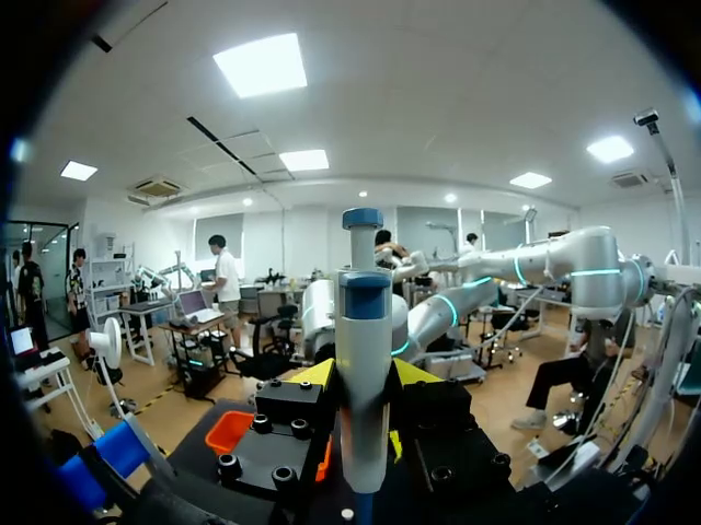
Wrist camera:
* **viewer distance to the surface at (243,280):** 5.08 m
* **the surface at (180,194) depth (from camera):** 3.14 m
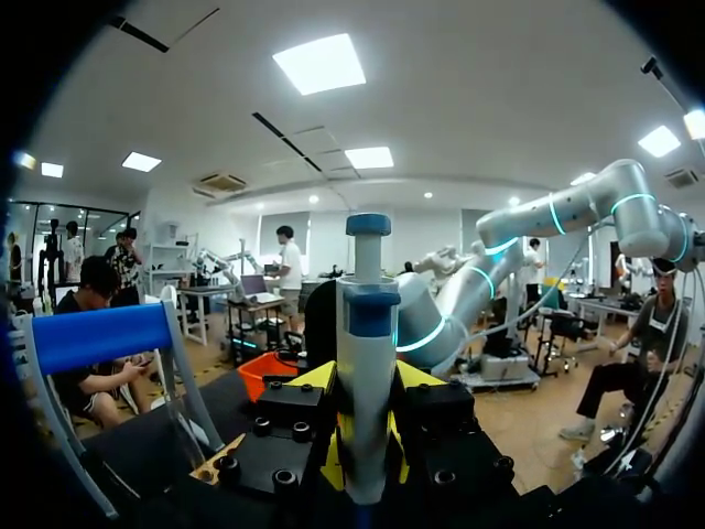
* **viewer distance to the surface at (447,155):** 2.80 m
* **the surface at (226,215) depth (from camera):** 5.05 m
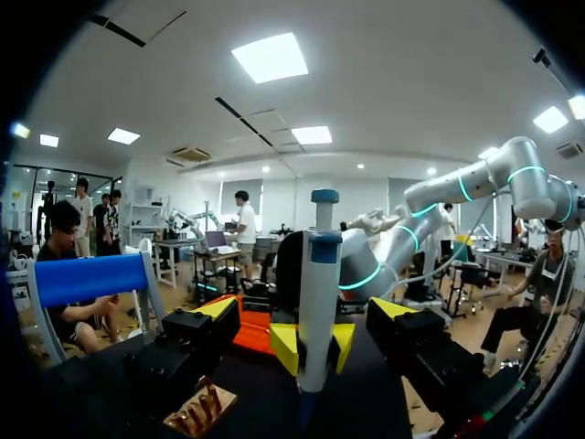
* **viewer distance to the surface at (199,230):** 2.66 m
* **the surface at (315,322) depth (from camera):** 0.11 m
